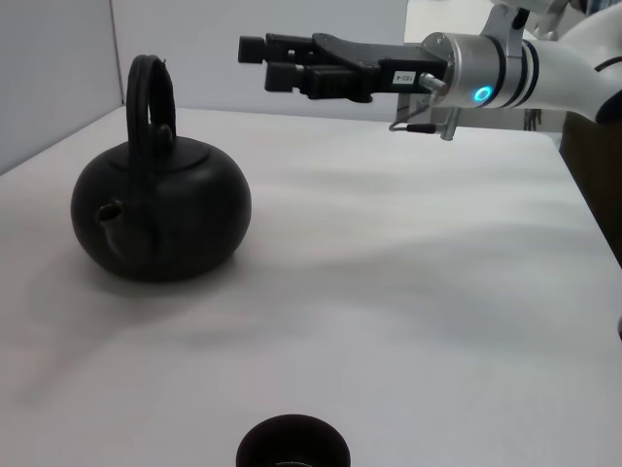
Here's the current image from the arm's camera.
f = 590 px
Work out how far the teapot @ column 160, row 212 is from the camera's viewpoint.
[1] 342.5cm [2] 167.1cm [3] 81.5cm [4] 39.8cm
[4]
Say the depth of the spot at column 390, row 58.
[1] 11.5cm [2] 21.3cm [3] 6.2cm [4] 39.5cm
[4]
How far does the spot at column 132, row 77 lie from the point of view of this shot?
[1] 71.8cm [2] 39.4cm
[2]
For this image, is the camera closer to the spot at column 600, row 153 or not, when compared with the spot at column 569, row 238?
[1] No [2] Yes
[1]
